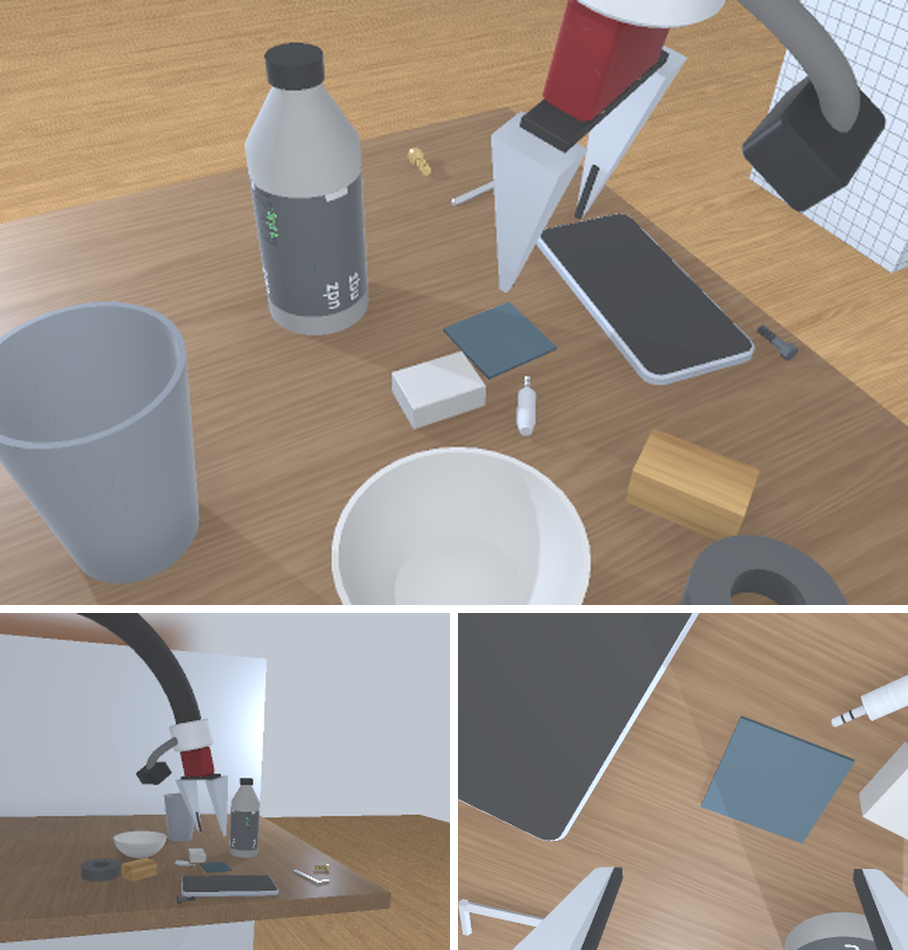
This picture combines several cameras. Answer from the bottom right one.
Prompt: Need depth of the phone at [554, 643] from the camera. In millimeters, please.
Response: 189

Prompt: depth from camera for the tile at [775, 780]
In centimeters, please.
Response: 21.3

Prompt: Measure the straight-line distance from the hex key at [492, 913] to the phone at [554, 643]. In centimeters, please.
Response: 17.7

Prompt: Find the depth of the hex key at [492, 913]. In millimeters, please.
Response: 302

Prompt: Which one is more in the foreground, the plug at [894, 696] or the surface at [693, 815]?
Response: plug at [894, 696]

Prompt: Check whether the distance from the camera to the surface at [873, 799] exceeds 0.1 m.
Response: yes

